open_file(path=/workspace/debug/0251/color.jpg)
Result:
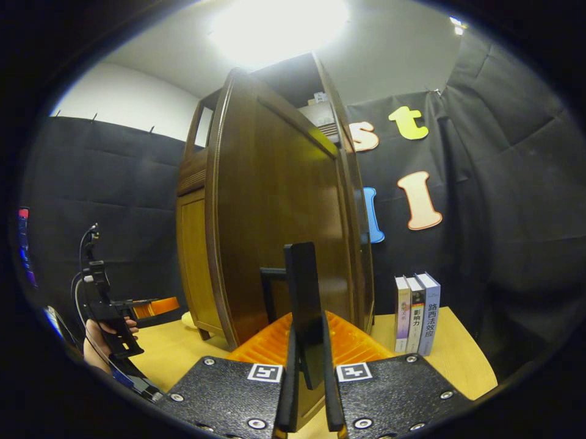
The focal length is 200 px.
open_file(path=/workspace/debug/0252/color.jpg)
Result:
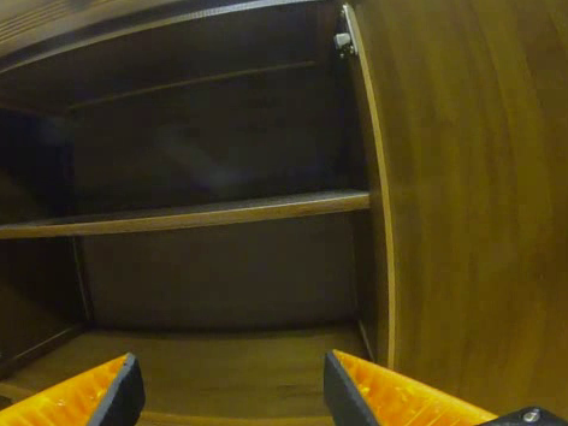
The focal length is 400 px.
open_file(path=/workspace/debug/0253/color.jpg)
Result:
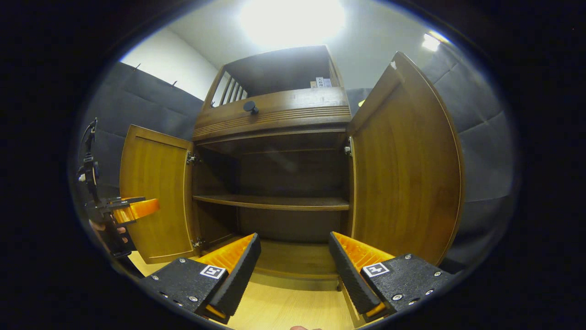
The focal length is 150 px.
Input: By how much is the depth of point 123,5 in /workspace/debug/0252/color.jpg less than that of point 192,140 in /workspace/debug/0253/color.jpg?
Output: 0.132 meters.
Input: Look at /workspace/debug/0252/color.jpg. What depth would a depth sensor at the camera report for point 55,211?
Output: 0.588 meters.
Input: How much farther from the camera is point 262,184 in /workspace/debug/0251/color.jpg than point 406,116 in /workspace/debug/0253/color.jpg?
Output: 0.070 meters.
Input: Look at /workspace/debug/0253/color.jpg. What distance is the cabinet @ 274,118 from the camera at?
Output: 0.367 meters.
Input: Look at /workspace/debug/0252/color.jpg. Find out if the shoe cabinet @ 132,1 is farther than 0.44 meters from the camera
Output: No.
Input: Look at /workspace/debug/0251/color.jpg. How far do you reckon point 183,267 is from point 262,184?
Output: 0.503 meters.
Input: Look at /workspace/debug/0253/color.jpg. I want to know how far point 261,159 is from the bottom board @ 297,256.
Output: 0.514 meters.
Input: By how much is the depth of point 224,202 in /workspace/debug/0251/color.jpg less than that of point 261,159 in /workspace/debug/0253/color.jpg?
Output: 0.540 meters.
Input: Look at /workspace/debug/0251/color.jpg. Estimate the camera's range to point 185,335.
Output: 0.551 meters.
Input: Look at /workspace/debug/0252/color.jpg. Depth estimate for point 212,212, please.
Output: 0.315 meters.
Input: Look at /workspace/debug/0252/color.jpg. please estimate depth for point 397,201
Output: 0.274 meters.
